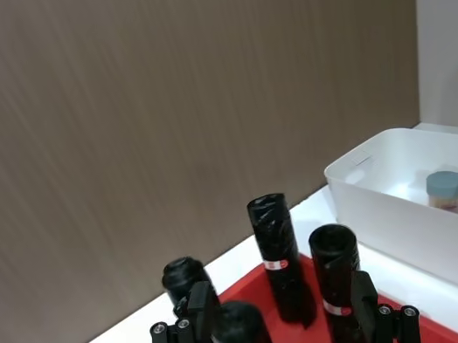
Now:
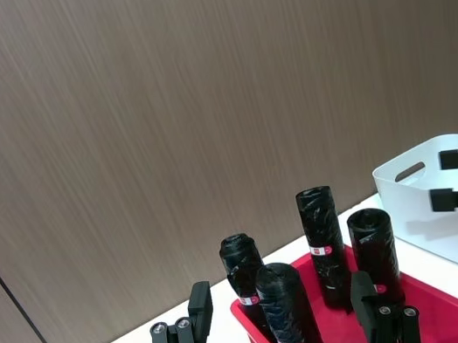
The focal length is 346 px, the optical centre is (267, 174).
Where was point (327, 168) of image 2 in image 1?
[274, 163]
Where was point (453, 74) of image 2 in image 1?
[396, 64]
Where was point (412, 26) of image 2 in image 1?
[360, 13]
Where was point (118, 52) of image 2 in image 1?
[17, 32]
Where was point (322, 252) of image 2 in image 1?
[277, 266]
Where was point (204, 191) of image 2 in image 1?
[139, 198]
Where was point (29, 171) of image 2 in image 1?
out of view
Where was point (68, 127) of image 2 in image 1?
out of view
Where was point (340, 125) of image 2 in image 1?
[288, 118]
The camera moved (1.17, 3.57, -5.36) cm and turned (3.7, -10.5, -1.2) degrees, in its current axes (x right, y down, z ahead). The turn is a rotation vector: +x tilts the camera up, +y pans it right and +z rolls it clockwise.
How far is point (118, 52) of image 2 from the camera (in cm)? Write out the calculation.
In image 1: (17, 32)
Lens distortion: small
With the camera's turn undone = (17, 32) rotated by (-3.7, 10.5, 1.2) degrees = (110, 66)
Parallax in y = 66 − 52 = 14 px
Pixels from centre = 66 − 174 = -108 px
Depth = (focal length × move down − pixels from centre × move ahead) ÷ parallax = (346 × 3.57 − (-108) × (-5.36)) ÷ 14 = (1235.22 − 578.88) ÷ 14 = 656.34 ÷ 14 = 46.9 cm
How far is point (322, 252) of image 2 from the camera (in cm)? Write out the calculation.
In image 1: (277, 266)
Lens distortion: small
With the camera's turn undone = (277, 266) rotated by (-3.7, 10.5, 1.2) degrees = (340, 294)
Parallax in y = 294 − 252 = 42 px
Pixels from centre = 294 − 174 = 120 px
Depth = (focal length × move down − pixels from centre × move ahead) ÷ parallax = (346 × 3.57 − 120 × (-5.36)) ÷ 42 = (1235.22 − (-643.2)) ÷ 42 = 1878.42 ÷ 42 = 44.7 cm
